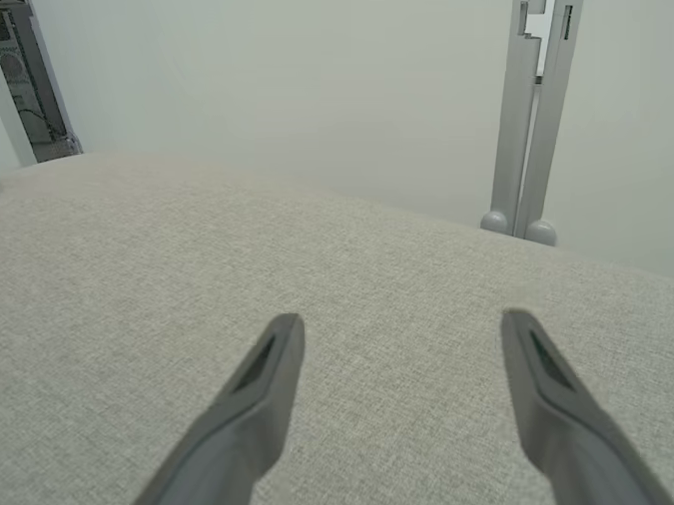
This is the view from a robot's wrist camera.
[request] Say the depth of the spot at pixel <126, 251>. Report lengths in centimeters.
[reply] 35.1 cm
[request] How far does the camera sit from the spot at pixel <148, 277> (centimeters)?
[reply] 31.6 cm
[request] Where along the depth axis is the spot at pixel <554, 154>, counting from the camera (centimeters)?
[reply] 61.4 cm
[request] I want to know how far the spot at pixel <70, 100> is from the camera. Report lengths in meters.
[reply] 1.178 m
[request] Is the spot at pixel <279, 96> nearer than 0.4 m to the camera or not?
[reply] no
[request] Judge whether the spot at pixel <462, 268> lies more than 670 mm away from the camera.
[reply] no
